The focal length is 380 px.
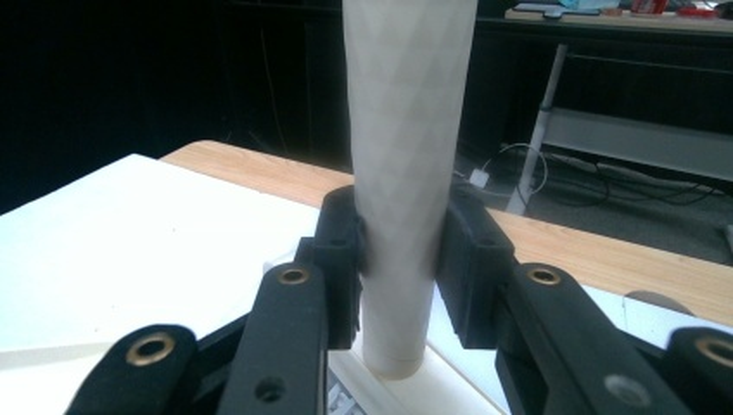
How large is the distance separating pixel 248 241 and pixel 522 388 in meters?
0.280

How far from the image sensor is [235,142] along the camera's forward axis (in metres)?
1.425

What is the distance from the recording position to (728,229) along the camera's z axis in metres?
1.385

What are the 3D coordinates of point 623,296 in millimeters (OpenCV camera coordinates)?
(182, 63, 263)

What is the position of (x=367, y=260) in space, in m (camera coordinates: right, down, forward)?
(0.000, 0.013, 0.094)

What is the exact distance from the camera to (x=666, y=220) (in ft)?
4.780

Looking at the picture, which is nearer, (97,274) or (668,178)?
(97,274)

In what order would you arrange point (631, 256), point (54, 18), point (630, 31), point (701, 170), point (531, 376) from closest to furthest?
point (531, 376) < point (631, 256) < point (630, 31) < point (54, 18) < point (701, 170)

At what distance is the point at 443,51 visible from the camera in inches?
2.56

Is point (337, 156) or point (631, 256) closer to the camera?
point (631, 256)

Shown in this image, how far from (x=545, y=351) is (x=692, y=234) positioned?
1790 millimetres

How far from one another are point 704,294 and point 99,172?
58.2 centimetres

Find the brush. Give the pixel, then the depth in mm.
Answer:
[405,172], 77 mm

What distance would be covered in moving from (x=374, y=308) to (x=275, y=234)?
0.234 meters

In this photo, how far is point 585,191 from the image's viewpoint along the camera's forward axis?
1628 mm

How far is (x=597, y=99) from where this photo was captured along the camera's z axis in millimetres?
1337

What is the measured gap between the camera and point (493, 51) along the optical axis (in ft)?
4.693

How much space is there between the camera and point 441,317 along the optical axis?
250 millimetres
